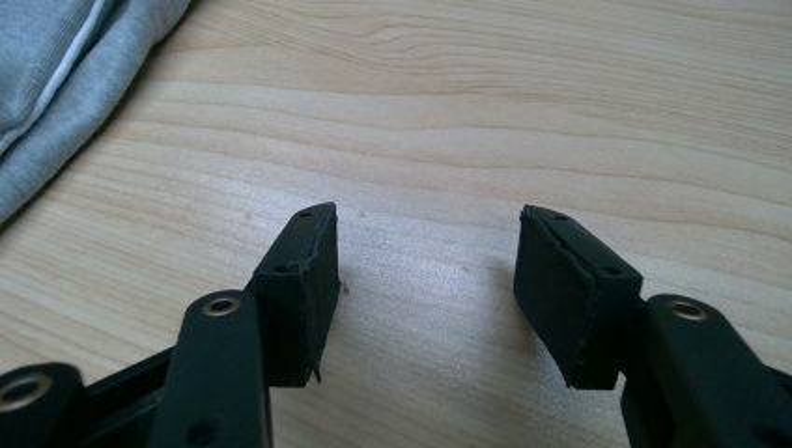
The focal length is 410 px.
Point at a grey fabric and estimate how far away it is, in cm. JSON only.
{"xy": [30, 167], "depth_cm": 11.8}
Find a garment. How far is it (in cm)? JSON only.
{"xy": [133, 23], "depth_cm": 14.2}
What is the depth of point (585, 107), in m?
0.14
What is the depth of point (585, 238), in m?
0.08
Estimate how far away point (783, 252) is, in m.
0.11
